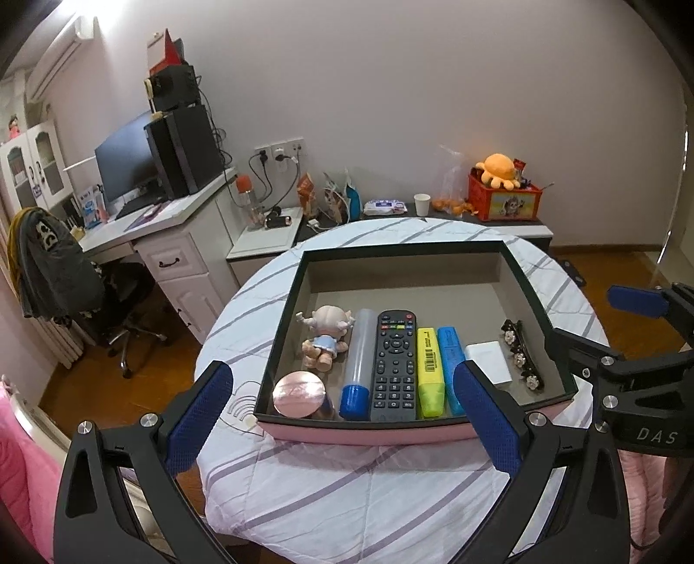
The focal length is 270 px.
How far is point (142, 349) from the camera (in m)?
1.308
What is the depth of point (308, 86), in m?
0.931
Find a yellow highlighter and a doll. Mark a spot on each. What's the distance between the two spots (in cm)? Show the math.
Yellow highlighter: pixel (430, 371), depth ≈ 24.3 cm
Doll: pixel (328, 324), depth ≈ 28.8 cm
Gap in the image plane ≈ 10.9 cm
Depth gap = 28.8 - 24.3 = 4.5 cm
Distance = √(gap in the image plane² + depth gap²) = √(10.9² + 4.5²) = 11.8 cm
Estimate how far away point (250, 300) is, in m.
0.389
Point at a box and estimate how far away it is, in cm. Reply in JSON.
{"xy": [502, 204], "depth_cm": 100.0}
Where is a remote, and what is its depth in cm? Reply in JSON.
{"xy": [394, 388], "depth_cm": 23.5}
